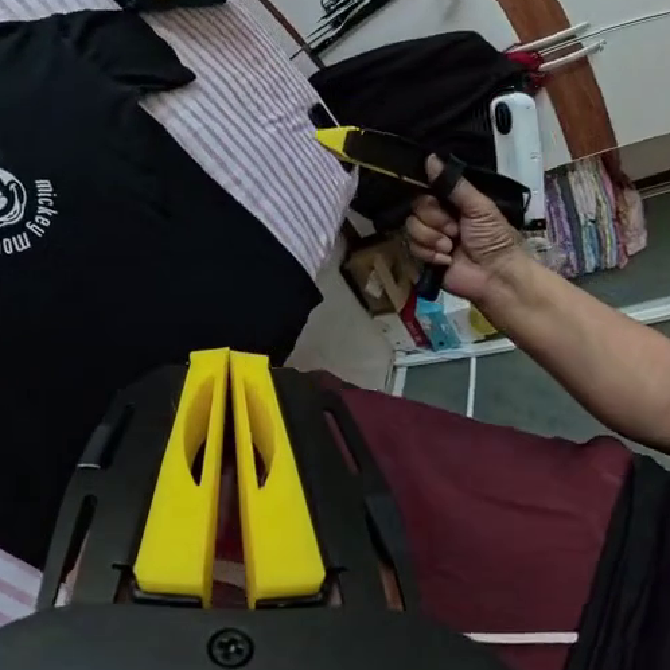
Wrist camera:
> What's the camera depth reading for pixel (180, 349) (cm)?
42.1 cm
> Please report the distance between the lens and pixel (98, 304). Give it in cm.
34.7 cm
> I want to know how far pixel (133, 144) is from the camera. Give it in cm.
41.4 cm
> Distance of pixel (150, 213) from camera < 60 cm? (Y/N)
Y
